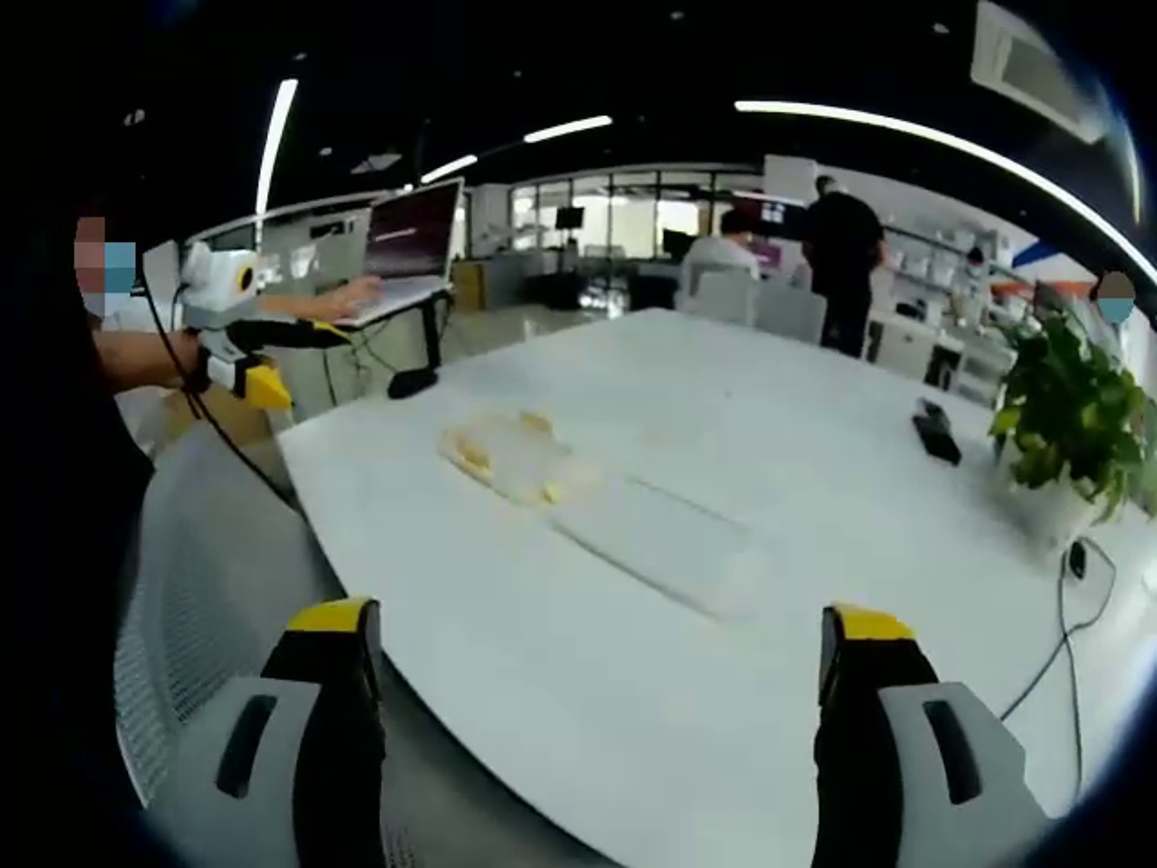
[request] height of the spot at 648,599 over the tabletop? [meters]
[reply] 0.000
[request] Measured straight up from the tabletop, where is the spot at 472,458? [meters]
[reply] 0.020
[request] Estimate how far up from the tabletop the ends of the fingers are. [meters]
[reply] 0.131
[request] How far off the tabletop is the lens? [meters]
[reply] 0.243
